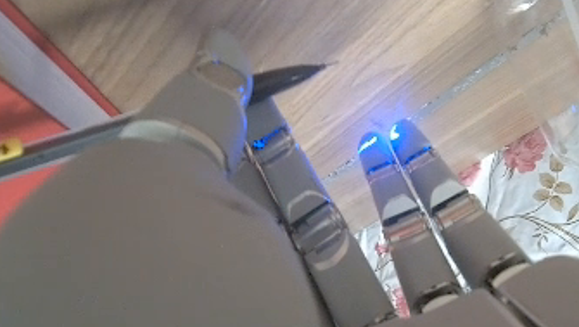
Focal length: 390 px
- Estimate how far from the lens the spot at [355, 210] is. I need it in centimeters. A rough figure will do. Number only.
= 53
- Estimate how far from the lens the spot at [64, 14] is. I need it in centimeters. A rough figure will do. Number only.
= 17
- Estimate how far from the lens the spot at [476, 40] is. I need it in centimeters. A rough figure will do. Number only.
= 26
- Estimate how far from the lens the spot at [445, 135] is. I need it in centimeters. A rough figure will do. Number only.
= 40
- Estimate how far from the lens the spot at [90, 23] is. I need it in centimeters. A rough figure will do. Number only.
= 17
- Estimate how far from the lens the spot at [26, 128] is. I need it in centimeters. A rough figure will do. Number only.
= 15
